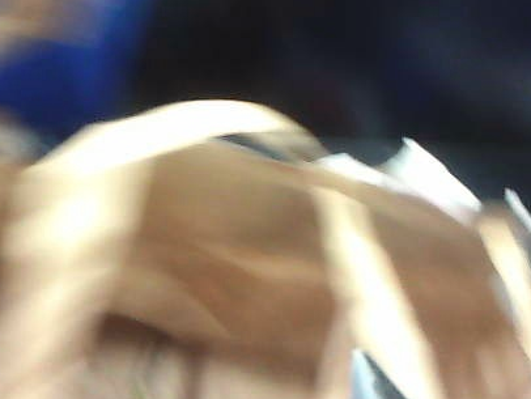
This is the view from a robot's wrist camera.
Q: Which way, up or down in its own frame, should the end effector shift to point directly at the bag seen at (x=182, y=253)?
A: Down
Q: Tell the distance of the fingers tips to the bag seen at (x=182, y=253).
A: Roughly 22.7 cm
